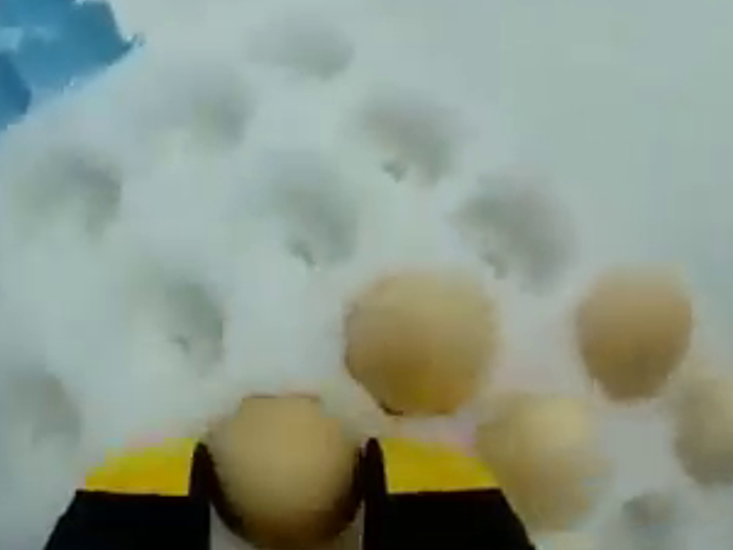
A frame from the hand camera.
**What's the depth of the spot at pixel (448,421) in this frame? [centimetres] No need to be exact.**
~13 centimetres.

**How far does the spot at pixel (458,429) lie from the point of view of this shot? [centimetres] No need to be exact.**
~13 centimetres.

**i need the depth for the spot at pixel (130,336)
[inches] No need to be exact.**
~5 inches.

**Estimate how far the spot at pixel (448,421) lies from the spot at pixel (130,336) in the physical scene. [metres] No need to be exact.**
~0.09 metres.

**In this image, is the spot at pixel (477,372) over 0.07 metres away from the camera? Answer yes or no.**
Yes.

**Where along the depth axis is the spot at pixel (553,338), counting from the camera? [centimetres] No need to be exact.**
~15 centimetres.

